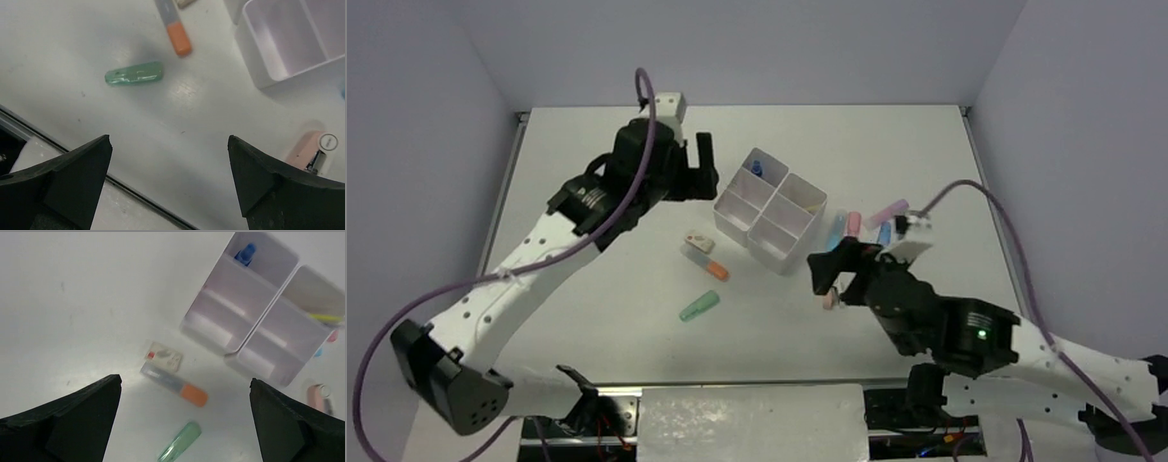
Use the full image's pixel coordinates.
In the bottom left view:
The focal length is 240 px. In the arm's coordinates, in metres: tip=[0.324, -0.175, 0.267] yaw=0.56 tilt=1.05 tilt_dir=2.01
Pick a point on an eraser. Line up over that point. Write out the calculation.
Eraser: at (164, 355)
Where the gripper would land: (159, 388)
Offset right in the image ≈ 0.006 m
Offset up in the image ≈ 0.053 m
Image right, in the arm's axes = (cos(yaw), sin(yaw)) = (cos(0.56), sin(0.56)) = (0.847, 0.531)
Image up, in the arm's axes = (-sin(yaw), cos(yaw)) = (-0.531, 0.847)
Move = offset right × image right + offset up × image up = 0.006 × (0.847, 0.531) + 0.053 × (-0.531, 0.847) = (-0.023, 0.048) m
New position = tip + move = (0.324, -0.175) + (-0.023, 0.048) = (0.301, -0.127) m
Length of the move = √((-0.023)² + 0.048²) = 0.053 m
Already lined up (within 0.02 m)? 0.053 ≥ 0.02, so no
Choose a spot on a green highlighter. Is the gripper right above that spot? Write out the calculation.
Green highlighter: at (180, 445)
Where the gripper would land: (159, 388)
Offset right in the image ≈ 0.034 m
Offset up in the image ≈ -0.090 m
Image right, in the arm's axes = (cos(yaw), sin(yaw)) = (cos(0.56), sin(0.56)) = (0.847, 0.531)
Image up, in the arm's axes = (-sin(yaw), cos(yaw)) = (-0.531, 0.847)
Move = offset right × image right + offset up × image up = 0.034 × (0.847, 0.531) + (-0.090) × (-0.531, 0.847) = (0.077, -0.058) m
New position = tip + move = (0.324, -0.175) + (0.077, -0.058) = (0.401, -0.233) m
Length of the move = √(0.077² + (-0.058)²) = 0.096 m
Lined up (within 0.02 m)? 0.096 ≥ 0.02, so no
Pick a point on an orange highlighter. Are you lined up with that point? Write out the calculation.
Orange highlighter: at (192, 394)
Where the gripper would land: (159, 388)
Offset right in the image ≈ 0.054 m
Offset up in the image ≈ -0.009 m
Image right, in the arm's axes = (cos(yaw), sin(yaw)) = (cos(0.56), sin(0.56)) = (0.847, 0.531)
Image up, in the arm's axes = (-sin(yaw), cos(yaw)) = (-0.531, 0.847)
Move = offset right × image right + offset up × image up = 0.054 × (0.847, 0.531) + (-0.009) × (-0.531, 0.847) = (0.051, 0.021) m
New position = tip + move = (0.324, -0.175) + (0.051, 0.021) = (0.375, -0.154) m
Length of the move = √(0.051² + 0.021²) = 0.055 m
Lined up (within 0.02 m)? 0.055 ≥ 0.02, so no
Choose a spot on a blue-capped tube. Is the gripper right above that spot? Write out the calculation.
Blue-capped tube: at (245, 254)
Where the gripper would land: (159, 388)
Offset right in the image ≈ 0.099 m
Offset up in the image ≈ 0.174 m
Image right, in the arm's axes = (cos(yaw), sin(yaw)) = (cos(0.56), sin(0.56)) = (0.847, 0.531)
Image up, in the arm's axes = (-sin(yaw), cos(yaw)) = (-0.531, 0.847)
Move = offset right × image right + offset up × image up = 0.099 × (0.847, 0.531) + 0.174 × (-0.531, 0.847) = (-0.009, 0.200) m
New position = tip + move = (0.324, -0.175) + (-0.009, 0.200) = (0.315, 0.025) m
Length of the move = √((-0.009)² + 0.200²) = 0.200 m
Lined up (within 0.02 m)? 0.200 ≥ 0.02, so no
